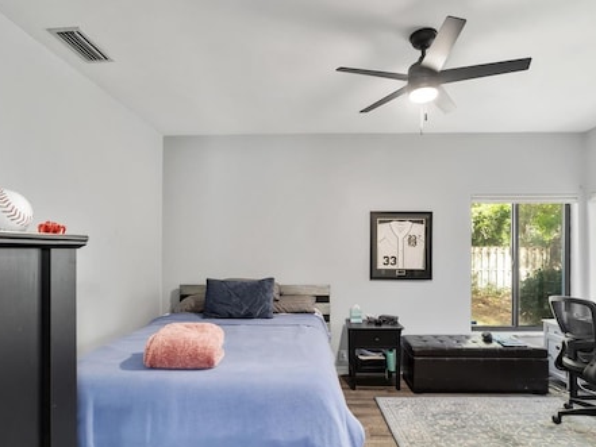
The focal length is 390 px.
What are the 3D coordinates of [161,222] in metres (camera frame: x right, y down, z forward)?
(-1.49, -0.01, 4.29)

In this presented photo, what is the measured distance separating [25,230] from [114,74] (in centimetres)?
193

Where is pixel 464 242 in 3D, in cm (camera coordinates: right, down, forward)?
(183, 22, 424)

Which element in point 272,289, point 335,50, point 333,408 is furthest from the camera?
point 272,289

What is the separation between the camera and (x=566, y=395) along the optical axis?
3407mm

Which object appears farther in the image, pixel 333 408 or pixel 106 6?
pixel 106 6

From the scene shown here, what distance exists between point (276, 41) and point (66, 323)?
6.55 ft

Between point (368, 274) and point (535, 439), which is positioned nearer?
point (535, 439)

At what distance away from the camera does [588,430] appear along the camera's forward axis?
2710 millimetres

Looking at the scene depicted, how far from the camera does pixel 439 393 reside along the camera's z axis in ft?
11.4

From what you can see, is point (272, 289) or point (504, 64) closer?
point (504, 64)

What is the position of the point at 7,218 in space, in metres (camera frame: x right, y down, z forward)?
(-0.88, -0.01, 1.21)

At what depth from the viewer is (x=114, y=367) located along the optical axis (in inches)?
76.4

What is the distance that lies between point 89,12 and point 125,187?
5.28ft

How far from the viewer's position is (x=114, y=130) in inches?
131

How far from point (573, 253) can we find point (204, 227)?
13.4ft

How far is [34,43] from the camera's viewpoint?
242cm

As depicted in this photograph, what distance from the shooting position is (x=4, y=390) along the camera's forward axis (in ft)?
2.68

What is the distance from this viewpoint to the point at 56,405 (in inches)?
37.2

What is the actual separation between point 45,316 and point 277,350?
1.60 metres

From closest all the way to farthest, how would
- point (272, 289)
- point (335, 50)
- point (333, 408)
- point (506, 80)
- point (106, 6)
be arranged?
point (333, 408) → point (106, 6) → point (335, 50) → point (506, 80) → point (272, 289)

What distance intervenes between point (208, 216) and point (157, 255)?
26.8 inches

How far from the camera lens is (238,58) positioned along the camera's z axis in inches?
103
